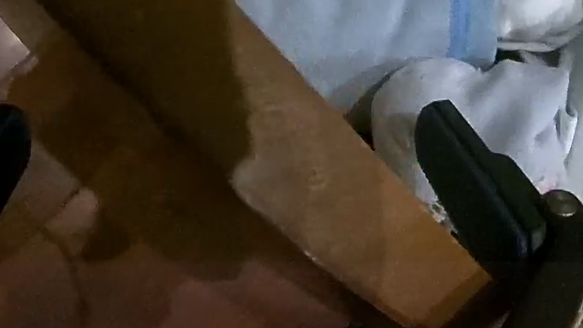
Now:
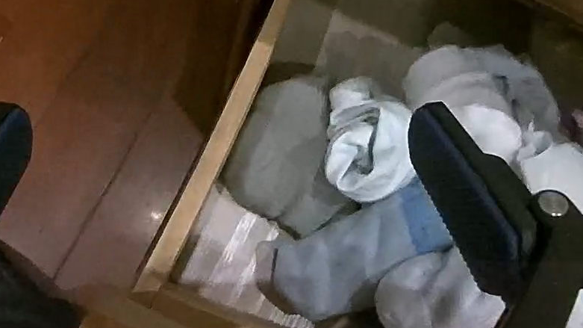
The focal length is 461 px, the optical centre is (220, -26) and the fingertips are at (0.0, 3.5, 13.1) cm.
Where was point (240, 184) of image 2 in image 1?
out of view
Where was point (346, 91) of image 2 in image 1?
out of view
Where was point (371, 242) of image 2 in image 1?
[391, 13]
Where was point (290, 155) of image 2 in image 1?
out of view
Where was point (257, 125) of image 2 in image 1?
out of view
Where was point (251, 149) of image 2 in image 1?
out of view
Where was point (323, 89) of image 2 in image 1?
out of view
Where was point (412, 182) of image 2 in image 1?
out of view
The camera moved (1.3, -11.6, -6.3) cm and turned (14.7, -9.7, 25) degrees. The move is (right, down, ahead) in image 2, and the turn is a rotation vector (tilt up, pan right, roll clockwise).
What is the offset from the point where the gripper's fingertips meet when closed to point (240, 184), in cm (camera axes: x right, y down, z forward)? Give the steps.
In image 1: out of view, so can't triangulate
Estimated depth ≈ 24.2 cm
Right of the camera ≈ 1.1 cm
Down from the camera ≈ 11.9 cm
From the fingertips = (right, down, depth) − fingertips = (1.1, 11.9, 24.2) − (0.0, 3.5, 13.1) = (1.1, 8.4, 11.1) cm
Between the fingers? no
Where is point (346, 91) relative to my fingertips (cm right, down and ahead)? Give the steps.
In image 1: out of view, so can't triangulate
Estimated depth ≈ 24.2 cm
Right of the camera ≈ 6.9 cm
Down from the camera ≈ 6.4 cm
From the fingertips = (right, down, depth) − fingertips = (6.9, 6.4, 24.2) − (0.0, 3.5, 13.1) = (6.9, 2.9, 11.1) cm
Between the fingers? no
